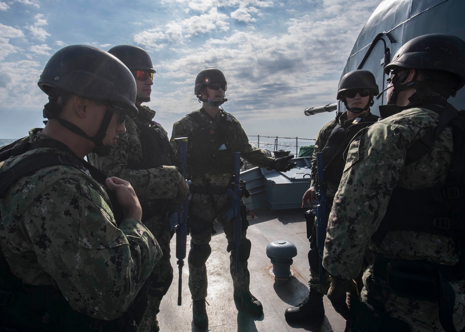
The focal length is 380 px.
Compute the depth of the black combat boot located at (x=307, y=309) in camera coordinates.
about 230.6 centimeters

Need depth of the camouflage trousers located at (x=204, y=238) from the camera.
about 247.0 centimeters

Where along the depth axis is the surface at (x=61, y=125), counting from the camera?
about 122.2 centimeters

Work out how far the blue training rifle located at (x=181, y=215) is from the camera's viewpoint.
about 221.3 centimeters

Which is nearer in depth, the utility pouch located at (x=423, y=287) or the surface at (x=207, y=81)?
the utility pouch located at (x=423, y=287)

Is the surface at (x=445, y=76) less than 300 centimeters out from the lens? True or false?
true

